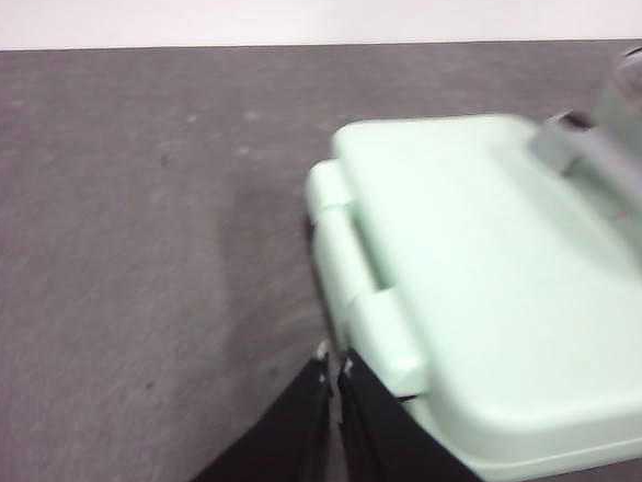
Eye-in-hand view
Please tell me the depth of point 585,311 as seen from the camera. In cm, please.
24.0 cm.
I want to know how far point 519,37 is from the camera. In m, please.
0.779 m.
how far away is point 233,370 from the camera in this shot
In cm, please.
31.1 cm.
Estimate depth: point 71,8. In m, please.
0.614 m.
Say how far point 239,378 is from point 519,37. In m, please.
0.719 m.
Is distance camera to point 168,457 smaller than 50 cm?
Yes.
